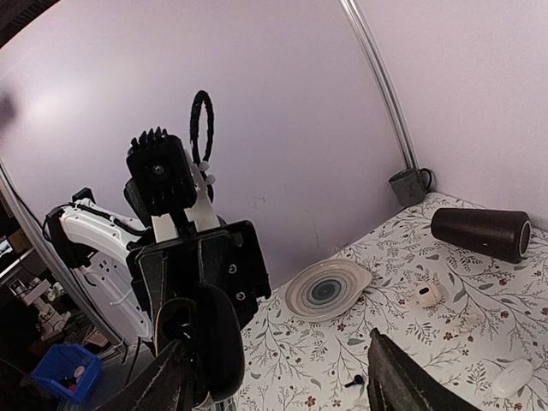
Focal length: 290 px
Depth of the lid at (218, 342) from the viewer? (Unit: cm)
10.3
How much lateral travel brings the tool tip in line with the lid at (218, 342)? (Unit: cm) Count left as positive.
2.3
